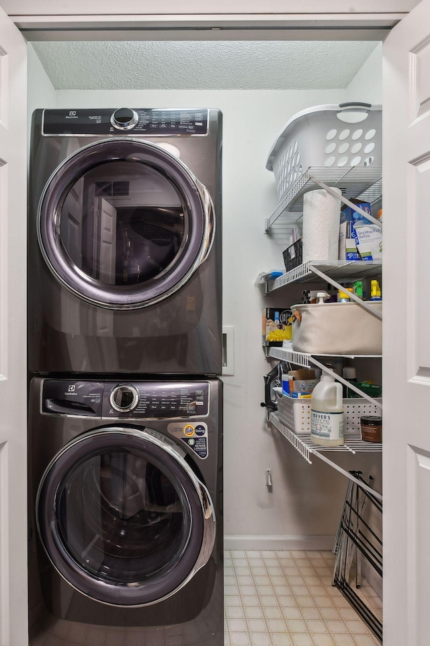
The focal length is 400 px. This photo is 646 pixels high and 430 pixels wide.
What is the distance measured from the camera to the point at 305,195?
148 cm

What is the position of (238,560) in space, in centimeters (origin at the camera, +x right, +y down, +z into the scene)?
(11, 113, 189)

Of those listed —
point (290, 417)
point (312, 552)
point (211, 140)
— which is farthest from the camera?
point (312, 552)

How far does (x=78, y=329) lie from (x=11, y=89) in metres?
0.71

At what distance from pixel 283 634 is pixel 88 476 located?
0.90m

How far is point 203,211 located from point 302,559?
1.68 m

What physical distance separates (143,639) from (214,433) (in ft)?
2.26

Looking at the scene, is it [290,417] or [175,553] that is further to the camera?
[290,417]

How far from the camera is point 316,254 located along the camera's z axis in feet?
4.72

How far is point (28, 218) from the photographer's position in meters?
1.34

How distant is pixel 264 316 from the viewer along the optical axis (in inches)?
79.0

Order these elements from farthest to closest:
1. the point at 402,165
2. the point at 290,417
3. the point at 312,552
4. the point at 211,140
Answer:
the point at 312,552 → the point at 290,417 → the point at 211,140 → the point at 402,165

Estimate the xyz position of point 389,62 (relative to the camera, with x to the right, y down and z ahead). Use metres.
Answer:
(0.49, -0.74, 1.12)

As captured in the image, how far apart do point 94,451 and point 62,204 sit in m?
0.82

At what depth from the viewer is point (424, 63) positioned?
1.00 metres

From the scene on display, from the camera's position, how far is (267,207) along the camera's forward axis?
205 cm

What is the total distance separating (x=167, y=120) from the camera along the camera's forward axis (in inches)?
52.5

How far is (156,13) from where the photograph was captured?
1098mm

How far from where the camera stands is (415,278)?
1033 mm

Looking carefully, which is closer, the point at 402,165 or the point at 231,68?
the point at 402,165

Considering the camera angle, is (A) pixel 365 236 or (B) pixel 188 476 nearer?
(B) pixel 188 476

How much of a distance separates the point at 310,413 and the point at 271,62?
1590mm

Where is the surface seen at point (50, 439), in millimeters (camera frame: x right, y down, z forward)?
(-531, 377, 1281)
